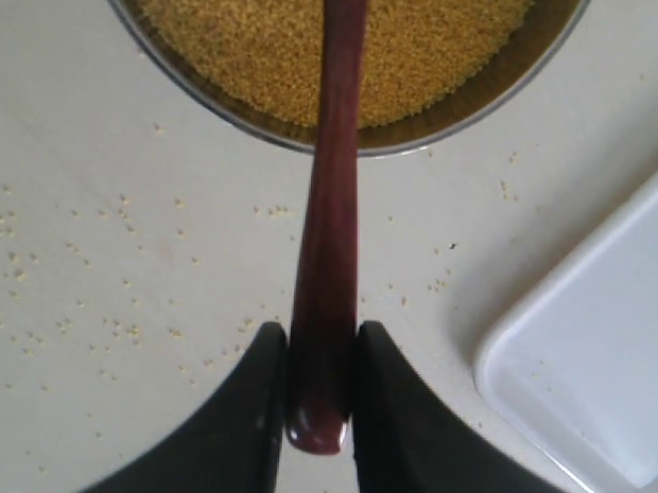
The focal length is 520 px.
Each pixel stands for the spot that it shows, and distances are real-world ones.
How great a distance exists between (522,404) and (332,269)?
0.686 feet

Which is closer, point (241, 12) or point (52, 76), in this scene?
point (241, 12)

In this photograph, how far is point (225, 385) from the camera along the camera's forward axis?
0.293ft

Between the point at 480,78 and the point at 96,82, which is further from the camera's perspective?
the point at 96,82

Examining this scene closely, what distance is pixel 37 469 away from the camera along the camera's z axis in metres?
0.241

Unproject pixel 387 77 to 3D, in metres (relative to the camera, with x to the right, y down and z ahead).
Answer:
(0.018, -0.052, 0.159)

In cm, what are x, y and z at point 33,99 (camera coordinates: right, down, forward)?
(-10.5, -5.3, 18.5)

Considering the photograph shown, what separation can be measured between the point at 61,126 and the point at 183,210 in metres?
0.053

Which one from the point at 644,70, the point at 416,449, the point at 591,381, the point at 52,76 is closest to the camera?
the point at 416,449

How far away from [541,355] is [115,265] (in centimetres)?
20.8

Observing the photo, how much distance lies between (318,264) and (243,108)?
6.2 cm

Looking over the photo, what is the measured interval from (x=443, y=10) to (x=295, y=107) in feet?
0.176

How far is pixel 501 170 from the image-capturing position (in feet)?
0.753

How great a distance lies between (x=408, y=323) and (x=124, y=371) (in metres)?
0.129

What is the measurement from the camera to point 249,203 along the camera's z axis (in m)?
0.214

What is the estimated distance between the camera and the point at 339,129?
113 mm

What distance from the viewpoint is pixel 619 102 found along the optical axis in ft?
0.748

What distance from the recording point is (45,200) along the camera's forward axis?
0.651 ft

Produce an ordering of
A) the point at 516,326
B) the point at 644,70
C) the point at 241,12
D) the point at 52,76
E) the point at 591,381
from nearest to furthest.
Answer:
1. the point at 241,12
2. the point at 52,76
3. the point at 644,70
4. the point at 516,326
5. the point at 591,381

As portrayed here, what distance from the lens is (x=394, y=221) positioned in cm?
22.9

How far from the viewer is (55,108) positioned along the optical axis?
0.187 meters

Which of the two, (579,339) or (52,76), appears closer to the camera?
(52,76)

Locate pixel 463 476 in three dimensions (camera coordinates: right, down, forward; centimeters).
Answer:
(1.6, 2.8, 6.6)
